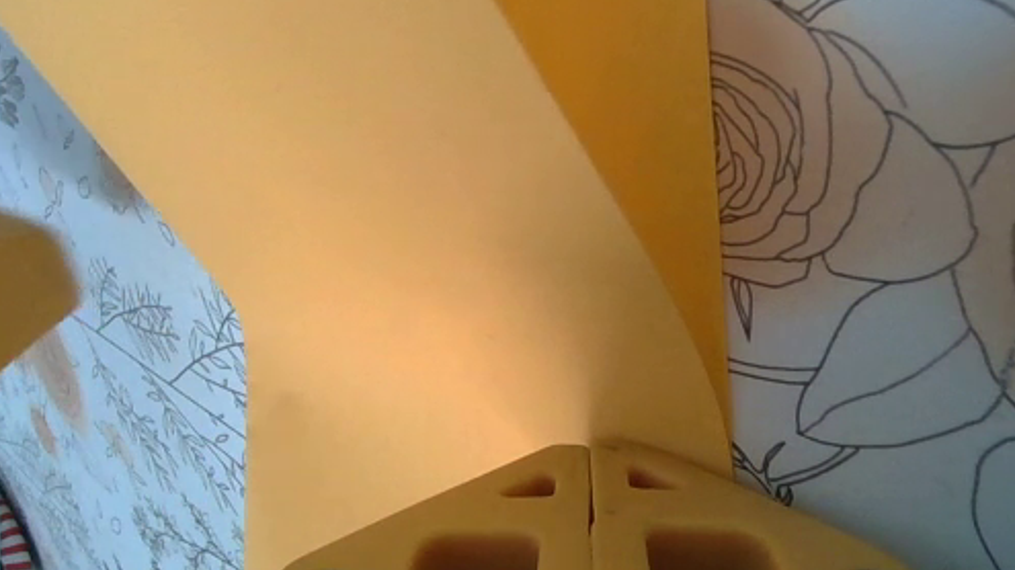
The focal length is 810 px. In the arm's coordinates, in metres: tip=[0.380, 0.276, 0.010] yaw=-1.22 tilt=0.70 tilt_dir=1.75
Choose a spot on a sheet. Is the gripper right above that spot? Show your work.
Sheet: at (345, 109)
Spot straight below the gripper: (599, 480)
Gap right in the image ≈ -0.039 m
Gap up in the image ≈ 0.038 m
Image right, in the arm's axes = (cos(yaw), sin(yaw)) = (cos(-1.22), sin(-1.22)) = (0.344, -0.939)
Image up, in the arm's axes = (-sin(yaw), cos(yaw)) = (0.939, 0.344)
Move = gap right × image right + gap up × image up = -0.039 × (0.344, -0.939) + 0.038 × (0.939, 0.344) = (0.022, 0.050) m
Target = tip + move = (0.380, 0.276) + (0.022, 0.050) = (0.402, 0.326) m
Distance to move = √(0.022² + 0.050²) = 0.055 m
Lined up (within 0.02 m)? 0.055 ≥ 0.02, so no
